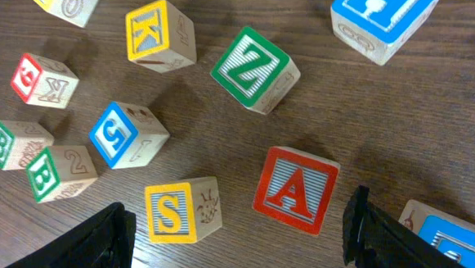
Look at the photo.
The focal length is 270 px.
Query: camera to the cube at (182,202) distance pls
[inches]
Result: 5.4
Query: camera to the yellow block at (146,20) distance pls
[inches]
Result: 6.1
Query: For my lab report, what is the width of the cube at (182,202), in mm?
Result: 41
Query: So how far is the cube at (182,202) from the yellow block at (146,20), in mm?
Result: 106
